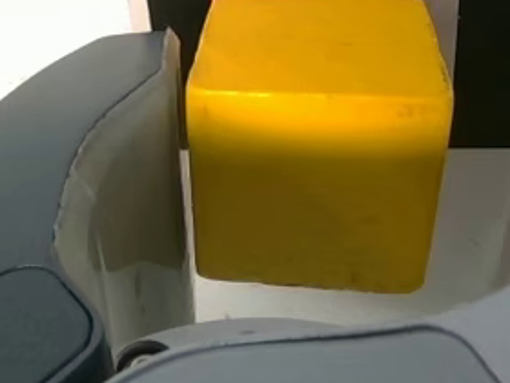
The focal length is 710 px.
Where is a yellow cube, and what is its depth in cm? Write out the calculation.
Position in the image: (317, 93)
Edge pixels: (189, 138), (447, 145)
Size in pixels = sqrt((447 - 189)^2 + (145 - 138)^2) = 258 px
True size: about 3.8 cm
Distance from the camera = focal length * true size / size in pixels = 710 * 3.8 / 258 = 10.5 cm
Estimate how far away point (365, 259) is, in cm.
11.5
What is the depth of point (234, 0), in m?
0.135
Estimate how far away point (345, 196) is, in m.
0.110
